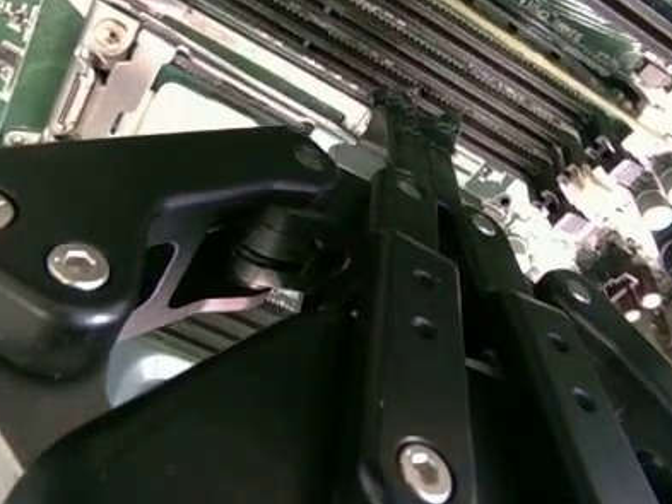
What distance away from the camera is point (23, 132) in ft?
0.623

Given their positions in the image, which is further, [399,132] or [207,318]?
[207,318]

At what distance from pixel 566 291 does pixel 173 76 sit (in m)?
0.109

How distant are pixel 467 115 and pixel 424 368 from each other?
0.111 m

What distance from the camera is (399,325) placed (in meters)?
0.081

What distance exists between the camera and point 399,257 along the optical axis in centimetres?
9.4

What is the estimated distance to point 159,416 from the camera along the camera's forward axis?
0.217 feet

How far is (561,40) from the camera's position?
155 millimetres

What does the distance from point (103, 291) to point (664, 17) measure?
0.429ft

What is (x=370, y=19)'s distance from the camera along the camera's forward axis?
0.155 metres

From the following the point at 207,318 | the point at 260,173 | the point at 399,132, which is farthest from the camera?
the point at 207,318

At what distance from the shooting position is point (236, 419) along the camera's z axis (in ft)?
0.228

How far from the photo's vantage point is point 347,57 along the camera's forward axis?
0.162 m

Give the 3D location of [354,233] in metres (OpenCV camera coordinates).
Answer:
(0.003, -0.003, 0.110)

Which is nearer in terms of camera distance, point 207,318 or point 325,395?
point 325,395

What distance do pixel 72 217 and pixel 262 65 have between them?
9.9 cm

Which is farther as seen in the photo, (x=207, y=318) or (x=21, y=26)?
(x=207, y=318)

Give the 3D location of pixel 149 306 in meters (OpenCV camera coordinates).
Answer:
(-0.026, 0.007, 0.096)

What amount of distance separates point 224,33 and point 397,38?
4.2cm

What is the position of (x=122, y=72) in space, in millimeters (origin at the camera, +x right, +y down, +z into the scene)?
(-53, -45, 166)

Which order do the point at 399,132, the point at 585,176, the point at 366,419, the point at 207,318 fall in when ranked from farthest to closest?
the point at 207,318, the point at 585,176, the point at 399,132, the point at 366,419

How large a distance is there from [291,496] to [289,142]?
2.51 inches

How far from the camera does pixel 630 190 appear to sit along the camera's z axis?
0.186 m
